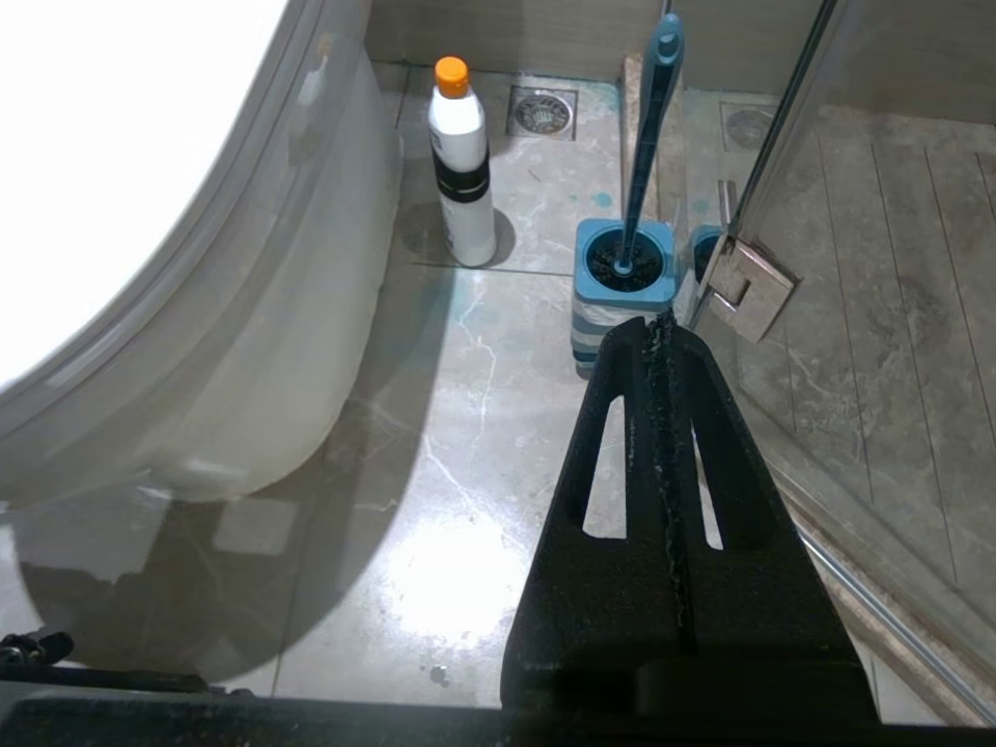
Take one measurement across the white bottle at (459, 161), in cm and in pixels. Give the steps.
Actual size ≈ 5.3 cm
Opposite edges: (434, 164), (489, 158)
Apparent size = √((489 − 434)² + (164 − 158)²) = 55 px
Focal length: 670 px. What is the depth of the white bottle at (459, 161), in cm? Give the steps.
Depth = focal length × actual size ÷ apparent size = 670 × 5.3 ÷ 55 = 64.6 cm
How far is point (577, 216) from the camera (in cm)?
82.2
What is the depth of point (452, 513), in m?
0.659
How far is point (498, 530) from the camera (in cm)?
65.3
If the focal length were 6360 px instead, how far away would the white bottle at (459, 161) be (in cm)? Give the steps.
Depth = focal length × actual size ÷ apparent size = 6360 × 5.3 ÷ 55 = 612.9 cm
